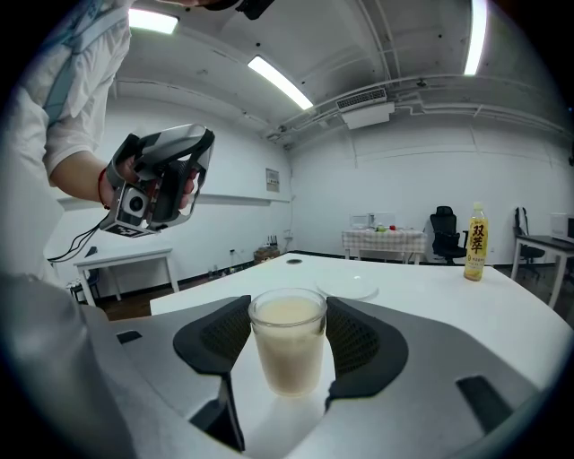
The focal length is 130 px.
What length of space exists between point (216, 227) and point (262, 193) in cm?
127.7

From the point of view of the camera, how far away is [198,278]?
2.084 metres

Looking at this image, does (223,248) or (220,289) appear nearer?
(220,289)

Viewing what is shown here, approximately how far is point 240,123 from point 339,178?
2536mm

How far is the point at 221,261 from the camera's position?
2419 mm

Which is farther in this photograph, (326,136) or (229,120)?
(326,136)

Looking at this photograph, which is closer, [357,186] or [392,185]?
[392,185]

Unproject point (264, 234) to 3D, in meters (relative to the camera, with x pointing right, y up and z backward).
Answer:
(-0.551, -0.098, -3.189)

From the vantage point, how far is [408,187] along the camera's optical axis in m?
2.044

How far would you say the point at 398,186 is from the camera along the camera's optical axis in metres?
2.164

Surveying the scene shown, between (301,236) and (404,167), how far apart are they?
114.98 inches

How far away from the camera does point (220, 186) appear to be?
7.455ft

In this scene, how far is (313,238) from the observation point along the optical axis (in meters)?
3.498

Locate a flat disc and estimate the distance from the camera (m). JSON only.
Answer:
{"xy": [352, 286], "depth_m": 0.335}

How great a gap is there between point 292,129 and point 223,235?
9.017 ft

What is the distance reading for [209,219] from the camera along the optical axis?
88.27 inches

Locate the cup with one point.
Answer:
(287,345)

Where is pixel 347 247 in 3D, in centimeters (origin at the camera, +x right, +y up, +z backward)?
(86.8, -25.3, -184.4)

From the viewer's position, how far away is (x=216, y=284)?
387mm
